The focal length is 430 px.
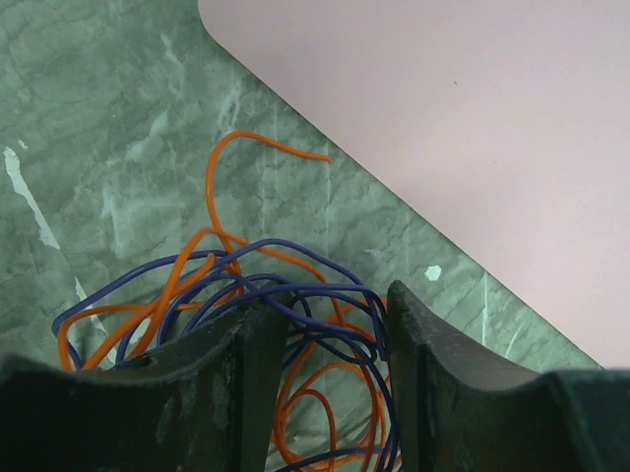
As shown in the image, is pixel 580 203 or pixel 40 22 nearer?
pixel 40 22

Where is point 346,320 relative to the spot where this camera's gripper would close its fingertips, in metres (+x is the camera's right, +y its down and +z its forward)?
(0.004, 0.014, 0.012)

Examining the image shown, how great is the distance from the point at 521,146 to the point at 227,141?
0.418ft

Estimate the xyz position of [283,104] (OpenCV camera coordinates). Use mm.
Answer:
(-10, -46, 151)

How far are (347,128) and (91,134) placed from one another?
83 mm

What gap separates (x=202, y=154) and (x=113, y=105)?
29 millimetres

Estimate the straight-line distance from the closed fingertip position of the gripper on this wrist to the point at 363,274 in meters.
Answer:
0.019

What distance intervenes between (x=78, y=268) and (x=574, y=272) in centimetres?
20.9

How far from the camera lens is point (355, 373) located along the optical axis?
164 mm

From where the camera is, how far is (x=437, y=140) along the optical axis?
16.9cm

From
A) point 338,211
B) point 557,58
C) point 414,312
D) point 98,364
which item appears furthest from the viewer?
point 557,58

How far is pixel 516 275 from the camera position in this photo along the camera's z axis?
0.187 metres

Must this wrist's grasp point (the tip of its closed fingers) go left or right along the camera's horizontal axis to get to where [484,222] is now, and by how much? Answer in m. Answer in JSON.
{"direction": "right", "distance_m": 0.066}

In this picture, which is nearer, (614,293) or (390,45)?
(390,45)

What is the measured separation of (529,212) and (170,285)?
0.504 ft

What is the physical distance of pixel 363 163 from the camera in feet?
0.522

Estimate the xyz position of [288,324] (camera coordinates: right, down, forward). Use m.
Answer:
(-0.009, 0.031, 0.153)

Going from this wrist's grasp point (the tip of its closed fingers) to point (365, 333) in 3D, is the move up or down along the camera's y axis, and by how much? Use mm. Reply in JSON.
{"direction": "down", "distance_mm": 19}

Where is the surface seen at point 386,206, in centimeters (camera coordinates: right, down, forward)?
(2.8, -1.1, 16.5)

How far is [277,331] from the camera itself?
14.2 centimetres

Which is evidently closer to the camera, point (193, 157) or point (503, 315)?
point (193, 157)

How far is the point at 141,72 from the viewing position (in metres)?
0.137

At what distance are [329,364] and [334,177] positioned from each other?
0.070 m

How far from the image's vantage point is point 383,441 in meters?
0.167

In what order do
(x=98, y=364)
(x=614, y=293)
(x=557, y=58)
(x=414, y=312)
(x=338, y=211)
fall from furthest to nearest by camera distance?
(x=614, y=293) > (x=557, y=58) > (x=338, y=211) > (x=98, y=364) > (x=414, y=312)

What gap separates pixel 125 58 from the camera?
13.5cm

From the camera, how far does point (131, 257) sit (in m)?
0.139
